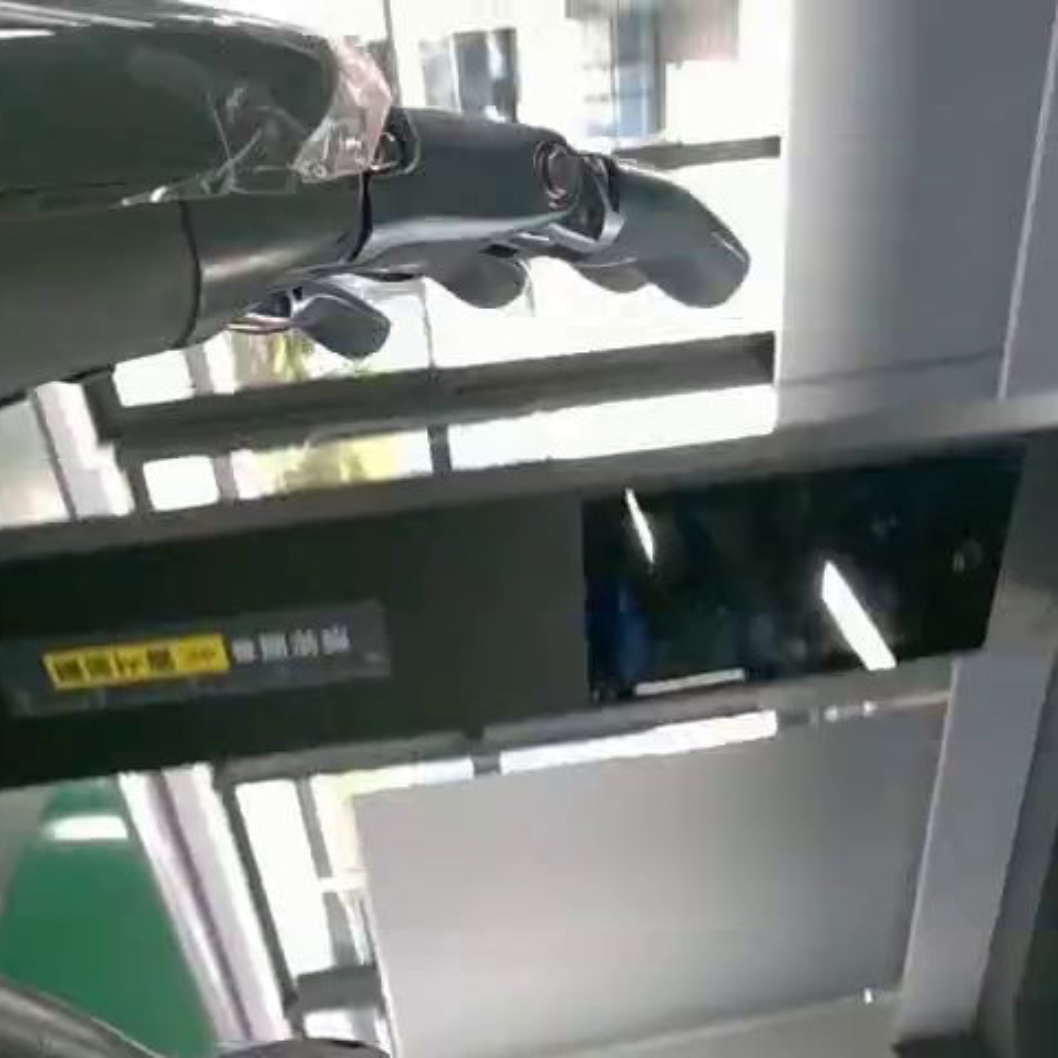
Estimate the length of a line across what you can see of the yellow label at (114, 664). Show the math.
Physical size ≈ 9.5 cm
Edges: (50, 672), (225, 652)
Size in the image = √((225 - 50)² + (672 - 652)²) = 176 px
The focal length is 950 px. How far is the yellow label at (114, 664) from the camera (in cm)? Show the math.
Distance from the camera = focal length × physical size / size in the image = 950 × 9.5 / 176 = 51.3 cm
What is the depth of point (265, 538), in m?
0.473
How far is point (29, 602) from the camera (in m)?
0.482
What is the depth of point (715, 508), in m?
0.480
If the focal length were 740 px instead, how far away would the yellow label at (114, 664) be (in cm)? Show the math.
Distance from the camera = focal length × physical size / size in the image = 740 × 9.5 / 176 = 39.9 cm
